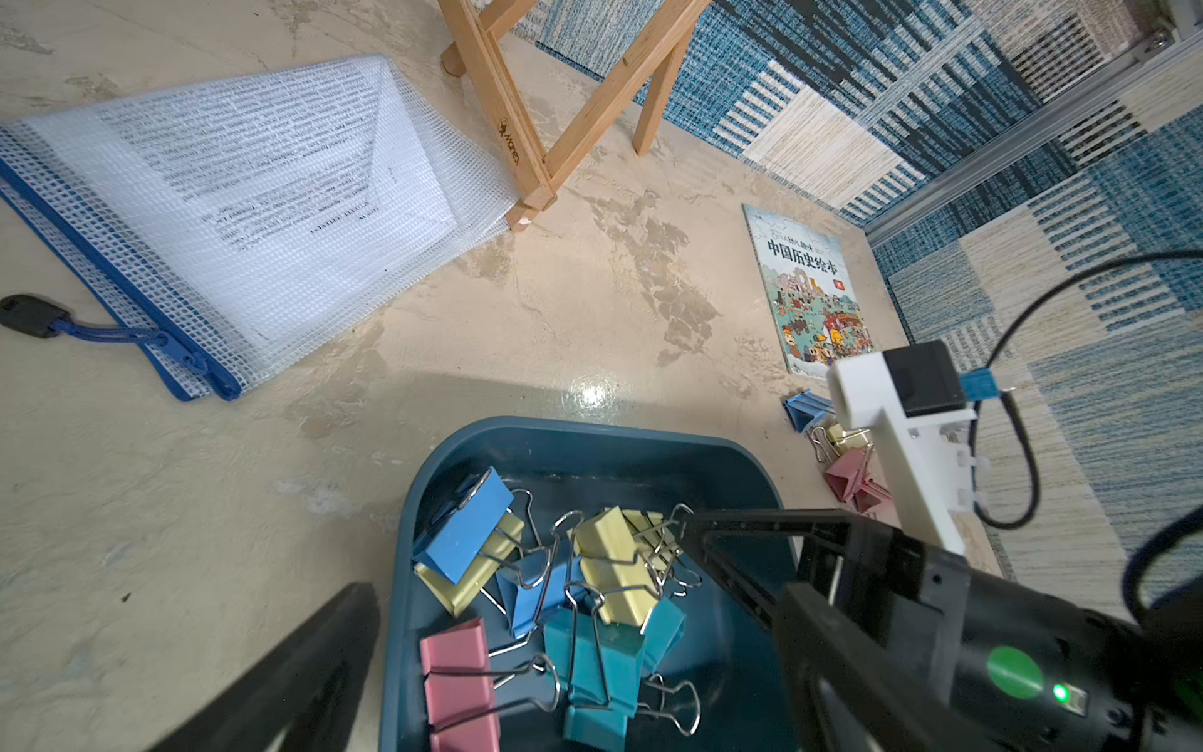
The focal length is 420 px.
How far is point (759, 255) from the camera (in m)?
0.531
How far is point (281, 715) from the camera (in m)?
0.064
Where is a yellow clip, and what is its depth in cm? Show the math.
Location: (603, 536)
Edge pixels: (588, 582), (643, 560)
Size in the image = sqrt((643 - 588)**2 + (582 - 560)**2) = 59 px
Actual size ~ 3.3 cm
Depth = focal length * actual size / size in the image = 420 * 3.3 / 59 = 23.5 cm
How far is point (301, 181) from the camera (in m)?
0.261
